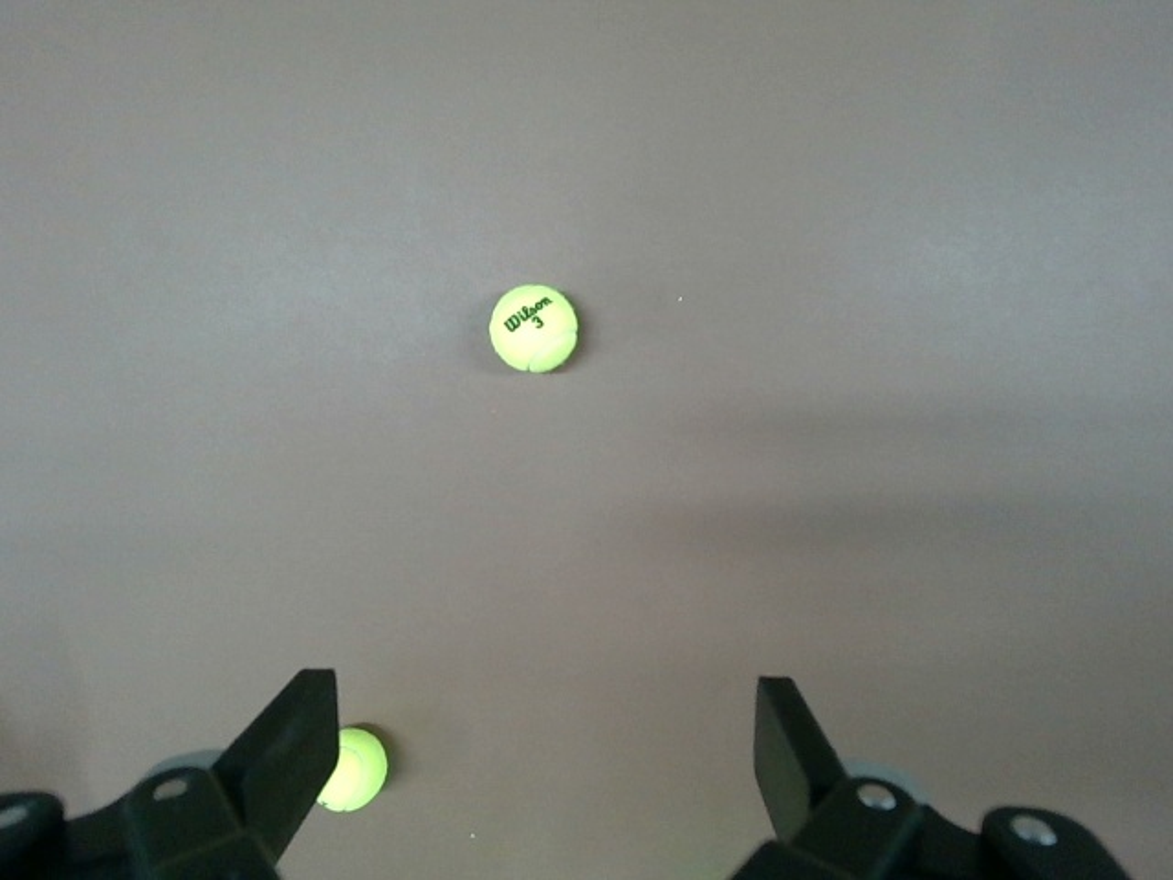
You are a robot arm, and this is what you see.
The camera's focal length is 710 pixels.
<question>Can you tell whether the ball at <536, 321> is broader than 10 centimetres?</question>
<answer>No</answer>
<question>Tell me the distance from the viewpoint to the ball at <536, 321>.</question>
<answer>The camera sees the ball at <536, 321> at a depth of 538 millimetres.</answer>
